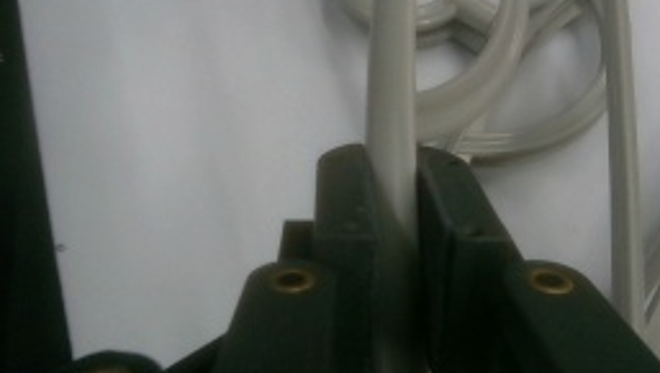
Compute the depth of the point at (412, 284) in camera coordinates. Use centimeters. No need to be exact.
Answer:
9 cm
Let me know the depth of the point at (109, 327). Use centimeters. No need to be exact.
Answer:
20 cm
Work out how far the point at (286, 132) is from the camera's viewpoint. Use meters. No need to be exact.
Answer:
0.23 m
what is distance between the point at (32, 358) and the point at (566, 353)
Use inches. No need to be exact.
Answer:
10 in
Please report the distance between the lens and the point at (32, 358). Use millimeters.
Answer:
253 mm
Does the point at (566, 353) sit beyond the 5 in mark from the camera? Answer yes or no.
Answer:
No
